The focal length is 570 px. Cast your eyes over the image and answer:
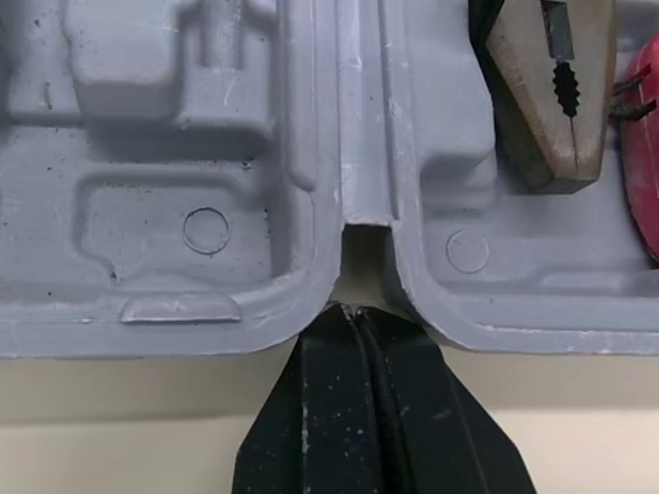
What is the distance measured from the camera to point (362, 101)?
9.2cm

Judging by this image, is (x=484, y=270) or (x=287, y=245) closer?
(x=287, y=245)

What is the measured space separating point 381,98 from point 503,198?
3.0cm

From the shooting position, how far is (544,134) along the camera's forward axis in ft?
0.325

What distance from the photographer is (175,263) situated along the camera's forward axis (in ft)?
0.306

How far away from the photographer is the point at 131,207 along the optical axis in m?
0.093

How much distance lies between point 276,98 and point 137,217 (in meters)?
0.030

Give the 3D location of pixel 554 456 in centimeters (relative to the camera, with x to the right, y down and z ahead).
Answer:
(4.1, 3.8, 10.3)

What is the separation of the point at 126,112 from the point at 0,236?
0.090 feet

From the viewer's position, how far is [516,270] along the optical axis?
0.105 metres

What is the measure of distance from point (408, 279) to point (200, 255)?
3.5cm

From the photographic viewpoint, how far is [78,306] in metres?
0.075

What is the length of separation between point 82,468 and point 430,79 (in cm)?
8.6

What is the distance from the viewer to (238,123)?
9.4cm

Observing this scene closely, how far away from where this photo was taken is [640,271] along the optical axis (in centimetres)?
10.6

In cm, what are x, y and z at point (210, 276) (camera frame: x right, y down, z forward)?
(-2.0, 0.5, 9.4)

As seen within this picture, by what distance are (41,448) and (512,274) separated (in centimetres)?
8.6

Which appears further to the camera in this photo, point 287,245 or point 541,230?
point 541,230

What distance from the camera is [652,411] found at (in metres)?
0.108

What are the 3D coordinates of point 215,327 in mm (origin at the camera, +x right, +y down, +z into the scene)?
(-15, 11, 76)
